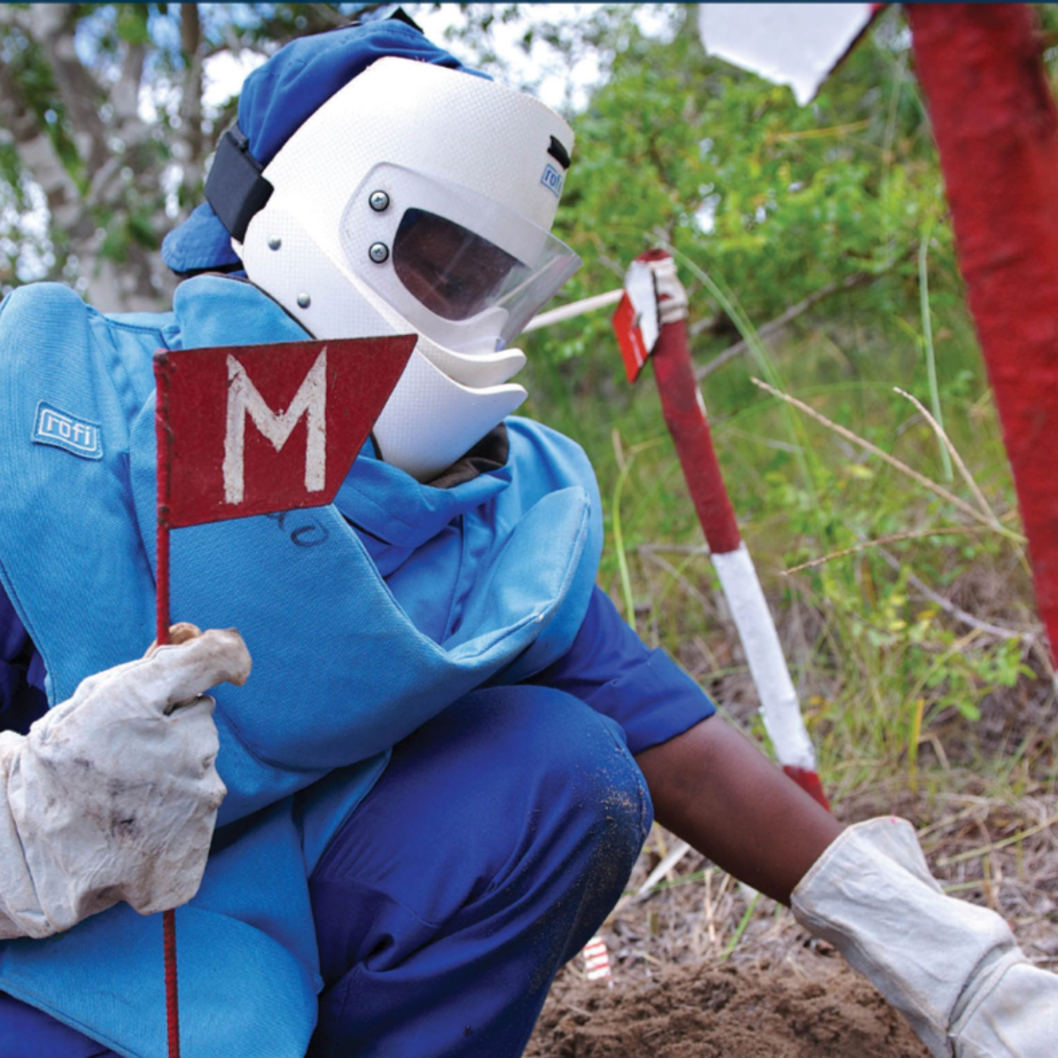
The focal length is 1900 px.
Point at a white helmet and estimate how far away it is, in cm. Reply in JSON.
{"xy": [419, 241], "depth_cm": 143.5}
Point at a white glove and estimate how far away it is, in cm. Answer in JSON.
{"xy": [38, 809], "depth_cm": 123.3}
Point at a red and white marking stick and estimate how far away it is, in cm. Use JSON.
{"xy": [714, 514], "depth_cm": 176.6}
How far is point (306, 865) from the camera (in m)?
1.49
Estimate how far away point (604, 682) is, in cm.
157.3
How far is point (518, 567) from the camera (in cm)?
149.8
